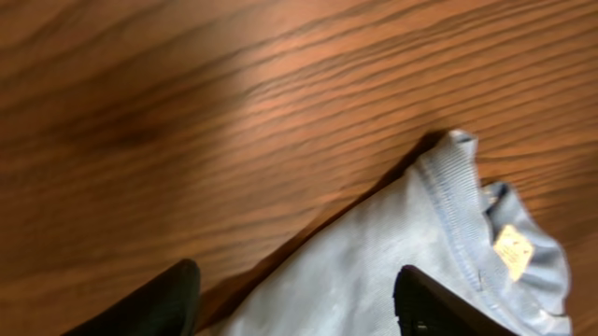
Determine if the end effector, advanced 6 inches along its pointing direction, would still be short of the label. Answer in JSON. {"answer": false}
hand lined up w/ the label to within 2 inches? Answer in JSON. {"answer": false}
